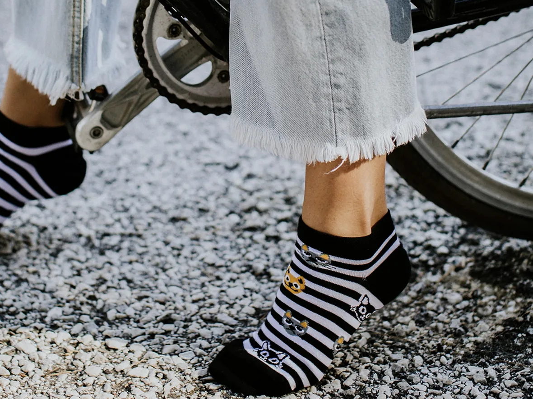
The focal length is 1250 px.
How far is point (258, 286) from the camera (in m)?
1.452
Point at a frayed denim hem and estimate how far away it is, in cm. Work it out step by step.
Location: (330, 149)
Edge pixels: (237, 140), (424, 132)
Apparent size = √((424 - 237)² + (140 - 132)²) = 187 px
True size ≈ 18.0 cm
Distance = focal length · true size / apparent size = 1250 · 18.0 / 187 = 120.3 cm
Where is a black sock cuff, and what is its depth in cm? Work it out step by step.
Location: (347, 242)
Edge pixels: (300, 242), (388, 237)
Apparent size = √((388 - 300)² + (242 - 237)²) = 88 px
True size ≈ 8.9 cm
Distance = focal length · true size / apparent size = 1250 · 8.9 / 88 = 126.4 cm
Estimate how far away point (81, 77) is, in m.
1.404
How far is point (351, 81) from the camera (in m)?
1.180
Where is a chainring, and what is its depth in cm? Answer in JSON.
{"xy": [184, 41], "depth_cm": 135.0}
